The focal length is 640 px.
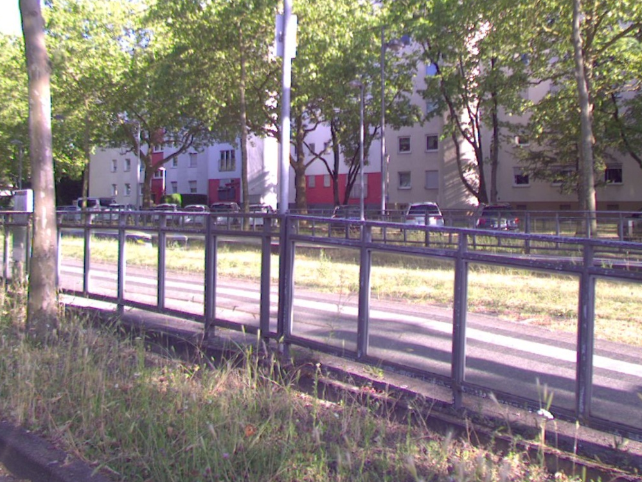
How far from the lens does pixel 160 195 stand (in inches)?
2688

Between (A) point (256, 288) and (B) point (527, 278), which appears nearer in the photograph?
(A) point (256, 288)

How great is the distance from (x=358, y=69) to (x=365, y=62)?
1.62ft

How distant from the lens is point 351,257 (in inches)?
613

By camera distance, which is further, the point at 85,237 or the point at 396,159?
the point at 396,159

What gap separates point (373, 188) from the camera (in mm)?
52140

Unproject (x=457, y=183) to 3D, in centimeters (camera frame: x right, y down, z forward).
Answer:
(926, -380, 4283)

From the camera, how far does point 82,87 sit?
1269 inches

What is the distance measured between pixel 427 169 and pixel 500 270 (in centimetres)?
3702

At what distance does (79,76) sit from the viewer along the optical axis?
3276cm

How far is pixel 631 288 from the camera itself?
412 inches

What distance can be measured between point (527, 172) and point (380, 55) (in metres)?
15.4

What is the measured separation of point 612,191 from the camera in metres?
40.5

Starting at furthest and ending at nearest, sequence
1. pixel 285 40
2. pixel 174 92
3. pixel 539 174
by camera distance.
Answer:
pixel 539 174 → pixel 174 92 → pixel 285 40

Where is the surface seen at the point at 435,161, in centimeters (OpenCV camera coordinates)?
(879, -591, 4851)

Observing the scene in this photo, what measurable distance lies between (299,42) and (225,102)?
30536 millimetres

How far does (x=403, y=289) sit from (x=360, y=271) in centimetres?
330

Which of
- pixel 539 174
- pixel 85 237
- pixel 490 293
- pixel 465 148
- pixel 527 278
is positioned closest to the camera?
pixel 85 237

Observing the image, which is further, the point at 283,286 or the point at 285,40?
the point at 283,286

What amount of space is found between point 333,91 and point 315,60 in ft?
9.21

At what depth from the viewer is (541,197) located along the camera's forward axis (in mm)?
43472

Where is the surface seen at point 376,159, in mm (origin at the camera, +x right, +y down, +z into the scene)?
(4566, -6431, 51850)

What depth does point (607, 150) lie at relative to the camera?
4053cm
